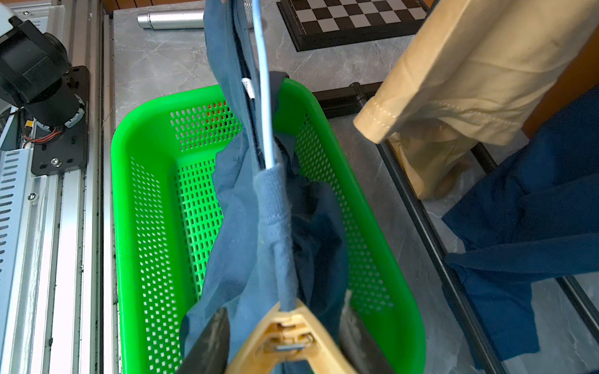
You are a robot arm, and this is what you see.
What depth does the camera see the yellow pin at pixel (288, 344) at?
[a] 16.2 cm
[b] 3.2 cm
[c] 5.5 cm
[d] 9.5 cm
[d] 9.5 cm
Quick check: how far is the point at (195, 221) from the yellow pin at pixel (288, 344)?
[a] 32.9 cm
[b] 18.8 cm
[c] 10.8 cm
[a] 32.9 cm
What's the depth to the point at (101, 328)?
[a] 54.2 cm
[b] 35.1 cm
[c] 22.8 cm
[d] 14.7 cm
[b] 35.1 cm
